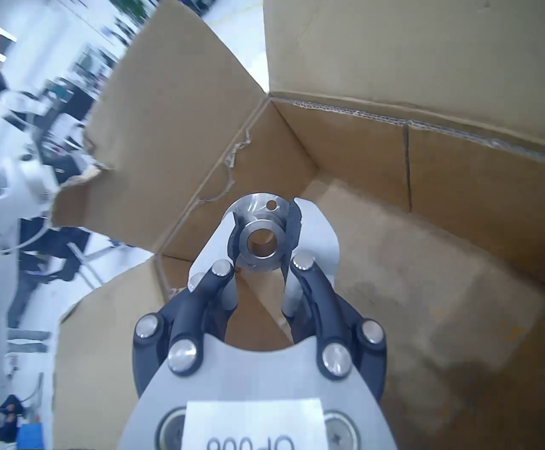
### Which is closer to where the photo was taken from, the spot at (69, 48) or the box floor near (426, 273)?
The box floor near (426, 273) is in front.

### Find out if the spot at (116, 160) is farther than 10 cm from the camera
yes

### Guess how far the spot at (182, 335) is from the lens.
Roughly 6.2 cm.

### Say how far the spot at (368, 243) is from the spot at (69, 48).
It comes to 719.8 cm.

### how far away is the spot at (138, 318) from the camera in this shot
18.9 cm or so.

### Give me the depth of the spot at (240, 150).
Close to 23.1 cm.

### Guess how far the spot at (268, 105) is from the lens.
22.0 cm or so.

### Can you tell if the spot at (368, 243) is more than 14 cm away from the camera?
yes

